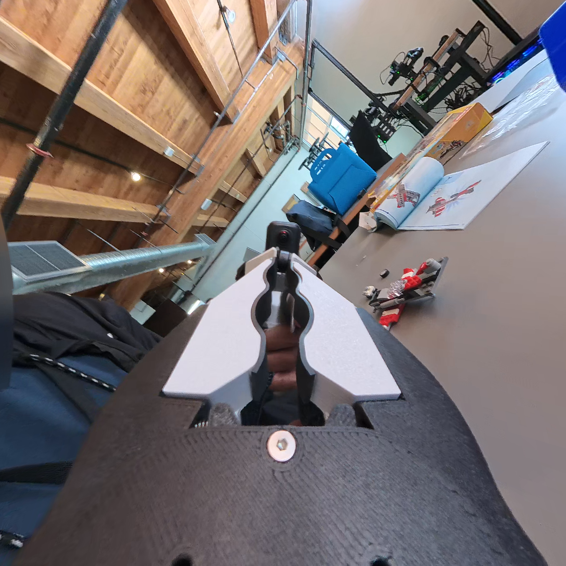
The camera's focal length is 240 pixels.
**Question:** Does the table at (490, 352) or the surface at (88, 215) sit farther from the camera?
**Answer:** surface at (88, 215)

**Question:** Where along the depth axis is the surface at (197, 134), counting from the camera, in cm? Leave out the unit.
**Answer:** 437

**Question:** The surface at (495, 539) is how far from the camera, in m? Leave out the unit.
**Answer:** 0.04

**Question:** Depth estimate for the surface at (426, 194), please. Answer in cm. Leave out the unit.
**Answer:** 46

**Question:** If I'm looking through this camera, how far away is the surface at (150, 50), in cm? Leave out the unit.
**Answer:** 266

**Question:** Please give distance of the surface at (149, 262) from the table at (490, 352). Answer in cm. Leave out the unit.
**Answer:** 457

